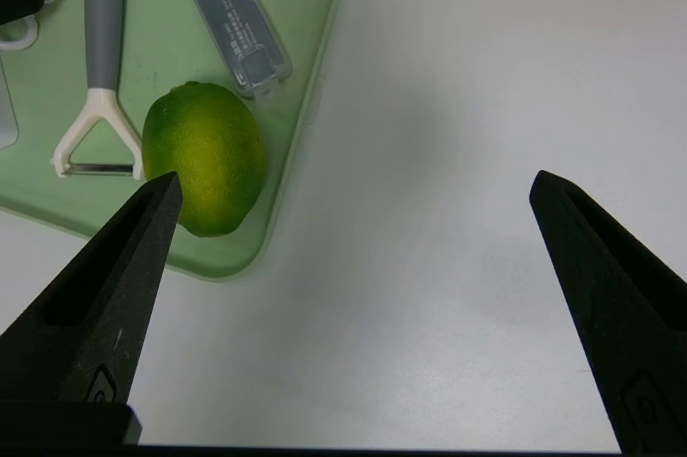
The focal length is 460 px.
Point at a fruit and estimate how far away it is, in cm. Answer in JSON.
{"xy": [200, 133], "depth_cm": 22.9}
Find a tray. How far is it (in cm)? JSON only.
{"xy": [8, 179], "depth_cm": 32.1}
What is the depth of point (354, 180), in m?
0.276
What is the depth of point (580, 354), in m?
0.250
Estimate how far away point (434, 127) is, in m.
0.269
